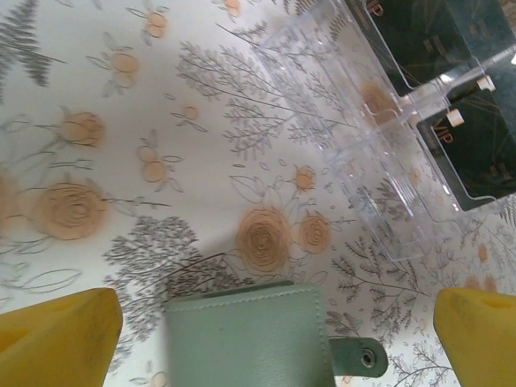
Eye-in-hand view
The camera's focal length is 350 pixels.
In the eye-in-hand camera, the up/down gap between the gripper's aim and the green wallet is 6.6 centimeters down.
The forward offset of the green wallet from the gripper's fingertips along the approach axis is 4.2 centimeters.
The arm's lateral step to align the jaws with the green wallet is 1.4 centimeters to the left.
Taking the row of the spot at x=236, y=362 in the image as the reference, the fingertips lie above it.
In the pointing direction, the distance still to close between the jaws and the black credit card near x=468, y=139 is 16.9 centimeters.
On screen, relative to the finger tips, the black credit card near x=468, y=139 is higher.
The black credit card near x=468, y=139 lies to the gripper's right.
